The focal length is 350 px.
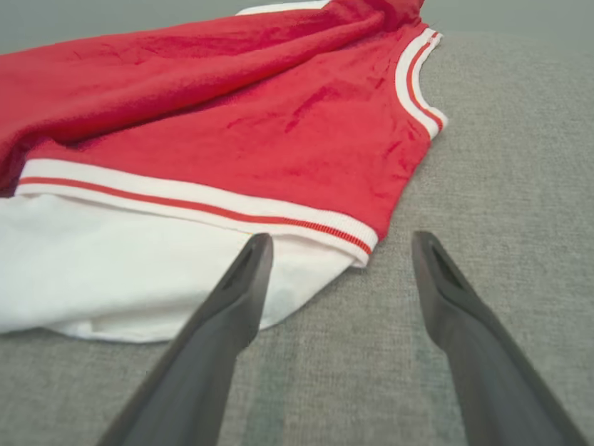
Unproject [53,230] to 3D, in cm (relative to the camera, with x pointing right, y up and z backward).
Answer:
(-9.7, -0.3, -14.7)

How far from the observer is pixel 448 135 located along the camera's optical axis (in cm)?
18.1

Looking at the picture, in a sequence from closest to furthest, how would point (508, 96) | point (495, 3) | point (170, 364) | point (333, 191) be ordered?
1. point (170, 364)
2. point (333, 191)
3. point (508, 96)
4. point (495, 3)

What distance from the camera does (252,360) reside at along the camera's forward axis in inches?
4.80

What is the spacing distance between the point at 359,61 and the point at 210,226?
16.2 centimetres

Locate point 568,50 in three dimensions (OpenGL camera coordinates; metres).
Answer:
(0.207, 0.132, -0.243)

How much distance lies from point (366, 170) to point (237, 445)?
0.380ft

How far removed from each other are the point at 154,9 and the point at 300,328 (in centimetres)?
68.0

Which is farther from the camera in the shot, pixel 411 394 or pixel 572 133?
pixel 572 133

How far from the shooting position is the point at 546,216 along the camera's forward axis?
0.142 m

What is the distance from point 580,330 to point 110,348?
0.166 metres

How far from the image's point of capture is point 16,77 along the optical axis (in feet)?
0.784

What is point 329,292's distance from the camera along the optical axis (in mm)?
133

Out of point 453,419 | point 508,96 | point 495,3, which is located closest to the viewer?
point 453,419

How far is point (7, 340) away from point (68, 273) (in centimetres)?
3.6

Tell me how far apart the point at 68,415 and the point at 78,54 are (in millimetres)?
240

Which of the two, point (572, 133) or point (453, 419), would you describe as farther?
point (572, 133)

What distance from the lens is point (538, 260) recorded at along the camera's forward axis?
130mm

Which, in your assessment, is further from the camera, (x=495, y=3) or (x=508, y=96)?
(x=495, y=3)

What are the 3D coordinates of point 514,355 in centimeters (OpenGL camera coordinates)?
(4.1, -2.5, -6.4)

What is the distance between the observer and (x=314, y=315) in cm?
12.8

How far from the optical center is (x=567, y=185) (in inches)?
5.96

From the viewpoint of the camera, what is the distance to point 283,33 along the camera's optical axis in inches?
9.89
